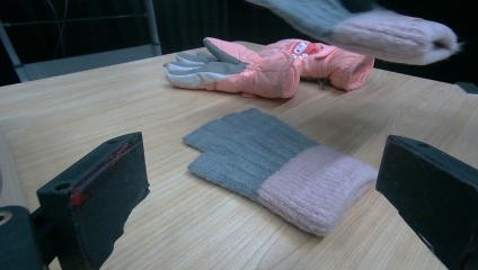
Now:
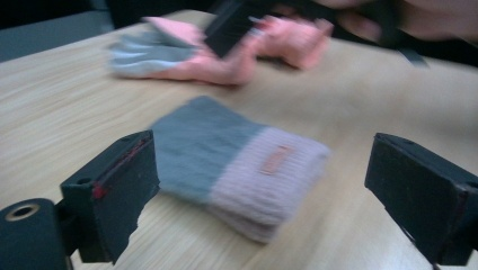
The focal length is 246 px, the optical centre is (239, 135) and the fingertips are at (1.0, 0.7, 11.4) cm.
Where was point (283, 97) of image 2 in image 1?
[327, 112]
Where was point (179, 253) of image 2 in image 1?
[227, 233]
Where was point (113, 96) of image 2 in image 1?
[168, 100]
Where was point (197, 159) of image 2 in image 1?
[246, 160]
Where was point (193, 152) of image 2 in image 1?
[242, 154]
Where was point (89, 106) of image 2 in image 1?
[147, 107]
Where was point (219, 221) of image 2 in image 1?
[267, 210]
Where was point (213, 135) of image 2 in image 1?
[262, 141]
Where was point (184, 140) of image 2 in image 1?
[234, 142]
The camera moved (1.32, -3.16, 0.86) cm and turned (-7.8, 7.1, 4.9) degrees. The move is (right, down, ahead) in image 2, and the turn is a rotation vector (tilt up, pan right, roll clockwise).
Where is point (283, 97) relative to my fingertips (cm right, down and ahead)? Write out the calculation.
In image 1: (327, 112)
Lens distortion: small
Without the rotation = (327, 112) rotated by (7.8, -7.1, -4.9) degrees = (292, 73)
Shift in y = 73 - 97 = -24 px
Pixels from centre = 73 - 135 = -62 px
Depth = (focal length · move down - pixels from centre · move ahead) / shift = (246 · (-3.16) - (-62) · 0.86) / (-24) = (-777.36 - (-53.32)) / (-24) = -724.04 / (-24) = 30.2 cm
Right of the camera = (x - centre x) · depth / focal length = (283 - 239) · 30.2 / 246 = 5.4 cm
Down from the camera = (y - centre y) · depth / focal length = (97 - 135) · 30.2 / 246 = -4.7 cm
From the fingertips = (right, down, depth) - fingertips = (5.4, -4.7, 30.2) - (1.0, 0.7, 11.4) = (4.4, -5.4, 18.8) cm
Between the fingers? no
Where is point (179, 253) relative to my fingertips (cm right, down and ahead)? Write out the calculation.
In image 1: (227, 233)
Lens distortion: small
Without the rotation = (227, 233) rotated by (7.8, -7.1, -4.9) degrees = (204, 199)
Shift in y = 199 - 253 = -54 px
Pixels from centre = 199 - 135 = 64 px
Depth = (focal length · move down - pixels from centre · move ahead) / shift = (246 · (-3.16) - 64 · 0.86) / (-54) = (-777.36 - 55.04) / (-54) = -832.4 / (-54) = 15.4 cm
Right of the camera = (x - centre x) · depth / focal length = (179 - 239) · 15.4 / 246 = -3.8 cm
Down from the camera = (y - centre y) · depth / focal length = (253 - 135) · 15.4 / 246 = 7.4 cm
From the fingertips = (right, down, depth) - fingertips = (-3.8, 7.4, 15.4) - (1.0, 0.7, 11.4) = (-4.8, 6.7, 4.0) cm
Between the fingers? no
